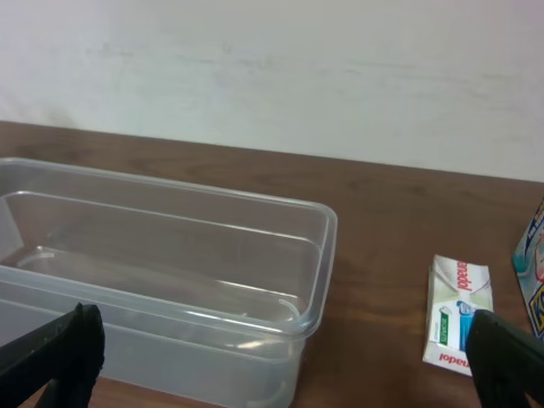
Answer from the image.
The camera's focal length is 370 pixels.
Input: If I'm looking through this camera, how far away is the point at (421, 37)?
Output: 50.1 centimetres
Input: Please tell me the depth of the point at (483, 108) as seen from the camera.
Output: 52.8 centimetres
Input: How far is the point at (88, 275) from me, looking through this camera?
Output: 35.5 centimetres
